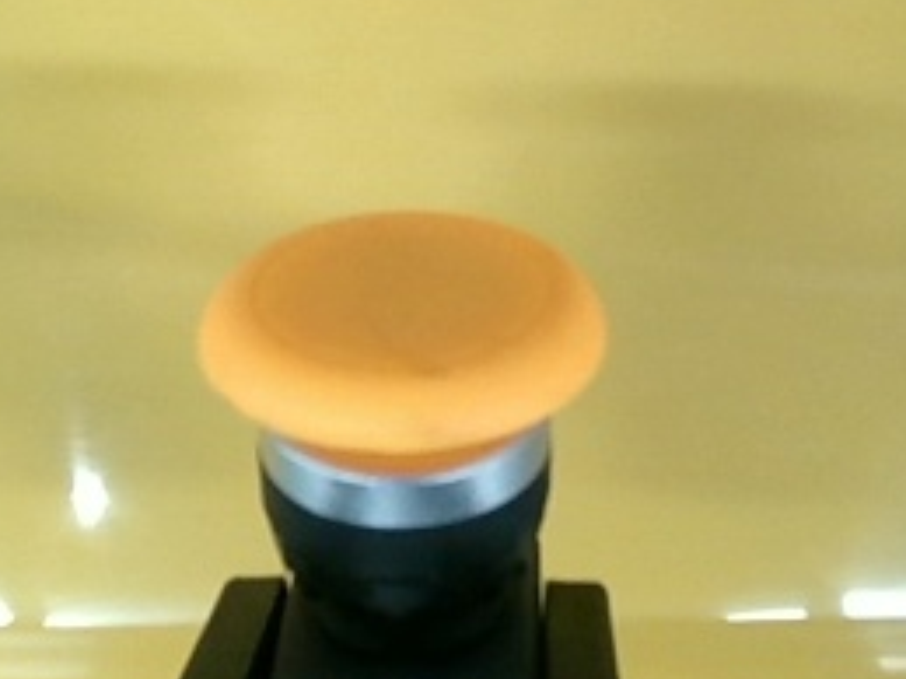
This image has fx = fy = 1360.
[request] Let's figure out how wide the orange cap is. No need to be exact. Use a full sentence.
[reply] To fit around the orange cap, the fingers should spread 4 centimeters.
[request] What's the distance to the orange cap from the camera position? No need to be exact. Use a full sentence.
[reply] The depth at the orange cap is 12 centimeters.
